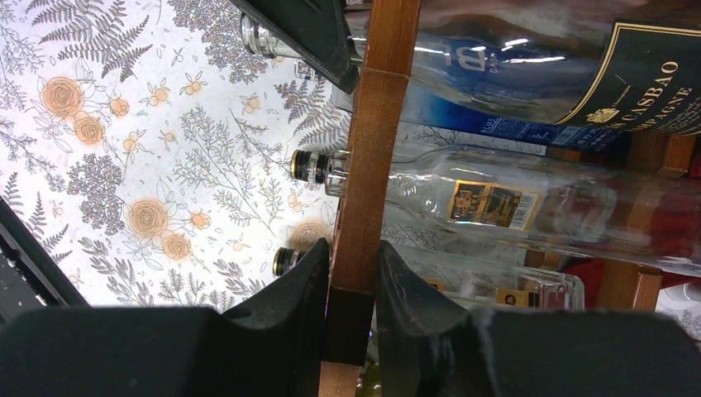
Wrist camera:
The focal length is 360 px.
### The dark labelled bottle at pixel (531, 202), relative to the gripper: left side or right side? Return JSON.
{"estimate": "right"}

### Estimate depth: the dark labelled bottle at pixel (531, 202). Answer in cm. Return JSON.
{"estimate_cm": 24.0}

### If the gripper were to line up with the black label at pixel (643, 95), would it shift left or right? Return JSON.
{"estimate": "right"}

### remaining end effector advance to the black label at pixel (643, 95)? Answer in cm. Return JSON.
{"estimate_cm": 8.7}

